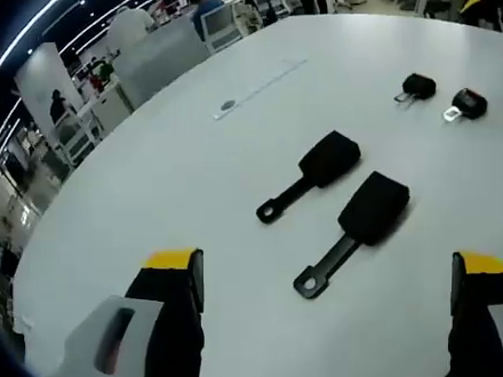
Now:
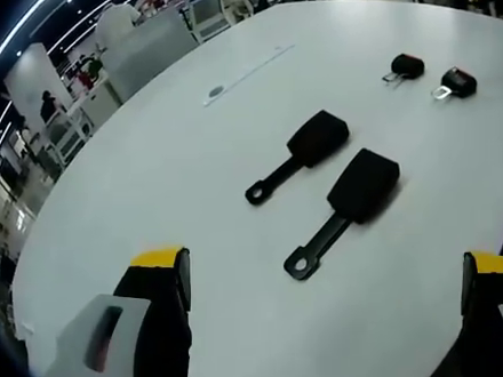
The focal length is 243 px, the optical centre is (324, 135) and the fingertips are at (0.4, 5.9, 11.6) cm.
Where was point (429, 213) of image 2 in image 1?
[437, 235]
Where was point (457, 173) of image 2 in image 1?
[466, 195]
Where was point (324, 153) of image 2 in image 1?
[335, 174]
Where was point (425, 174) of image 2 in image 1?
[433, 196]
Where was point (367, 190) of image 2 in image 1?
[377, 212]
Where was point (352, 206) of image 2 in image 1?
[362, 227]
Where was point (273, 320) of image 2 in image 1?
[282, 335]
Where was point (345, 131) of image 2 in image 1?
[357, 153]
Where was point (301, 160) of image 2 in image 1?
[312, 180]
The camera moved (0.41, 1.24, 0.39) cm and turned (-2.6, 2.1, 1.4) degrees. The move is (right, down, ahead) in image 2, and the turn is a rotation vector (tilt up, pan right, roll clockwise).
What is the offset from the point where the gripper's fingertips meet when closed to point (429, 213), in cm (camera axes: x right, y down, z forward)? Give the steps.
Same point in image 1: (437, 235)
Lens distortion: too large to triangulate
Depth by eye ≈ 22.6 cm
Right of the camera ≈ 10.8 cm
Down from the camera ≈ 8.0 cm
From the fingertips = (right, down, depth) - fingertips = (10.8, 8.0, 22.6) - (0.4, 5.9, 11.6) = (10.4, 2.1, 11.0) cm
Between the fingers? no
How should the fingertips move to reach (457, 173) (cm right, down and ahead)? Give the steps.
Same point in image 1: (466, 195)
Lens distortion: too large to triangulate
Depth by eye ≈ 24.9 cm
Right of the camera ≈ 15.4 cm
Down from the camera ≈ 4.3 cm
From the fingertips = (right, down, depth) - fingertips = (15.4, 4.3, 24.9) - (0.4, 5.9, 11.6) = (15.0, -1.6, 13.3) cm
Between the fingers? no
